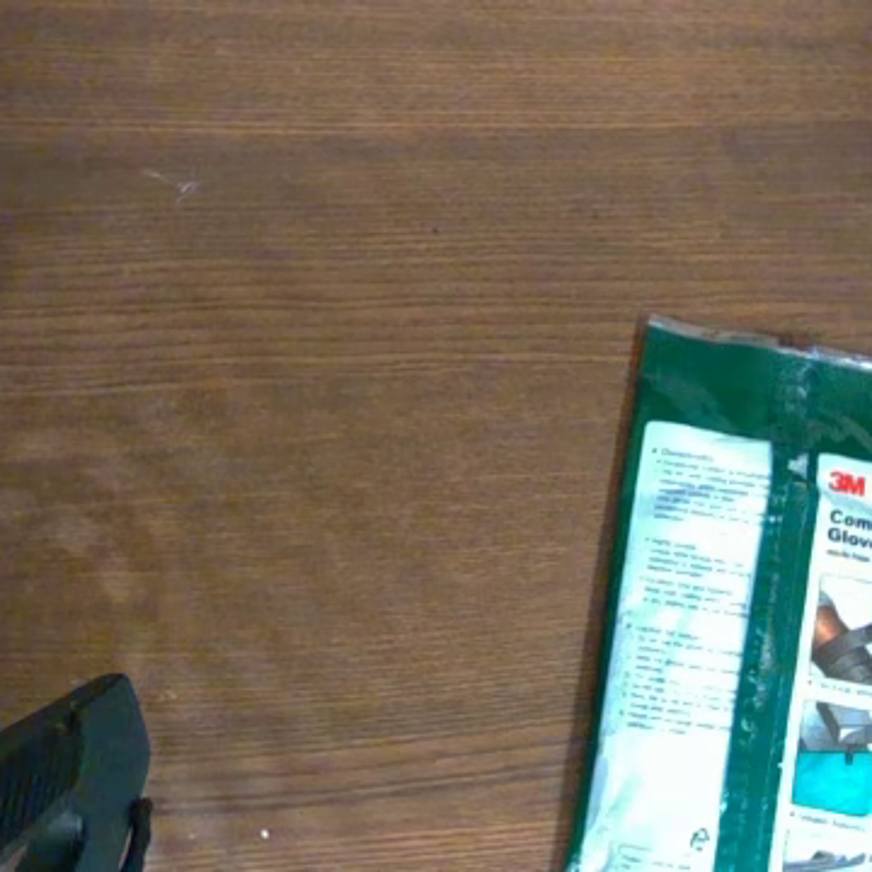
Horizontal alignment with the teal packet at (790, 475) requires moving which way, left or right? Right.
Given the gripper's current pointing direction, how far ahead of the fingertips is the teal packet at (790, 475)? Roughly 21 centimetres.
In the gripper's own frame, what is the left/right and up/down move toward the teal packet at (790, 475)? 10 centimetres to the right; 8 centimetres down.
